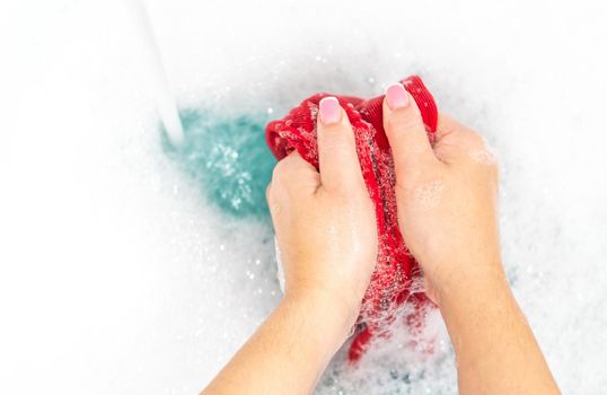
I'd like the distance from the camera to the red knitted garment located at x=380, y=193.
67.6 centimetres
